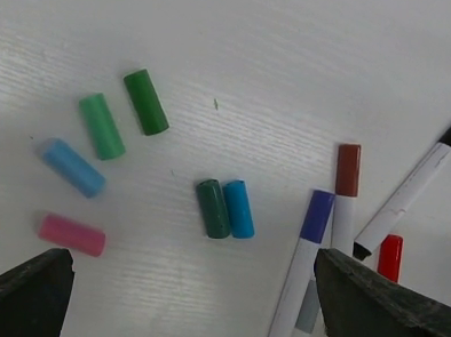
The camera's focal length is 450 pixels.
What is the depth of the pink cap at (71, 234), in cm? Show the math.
Physical size ≈ 3.1 cm
Opposite edges: (42, 224), (103, 246)
Size in pixels = √((103 − 42)² + (246 − 224)²) = 65 px
Depth = focal length × physical size / size in pixels = 450 × 3.1 / 65 = 21.5 cm
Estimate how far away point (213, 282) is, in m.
0.250
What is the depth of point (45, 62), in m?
0.200
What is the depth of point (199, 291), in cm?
24.8
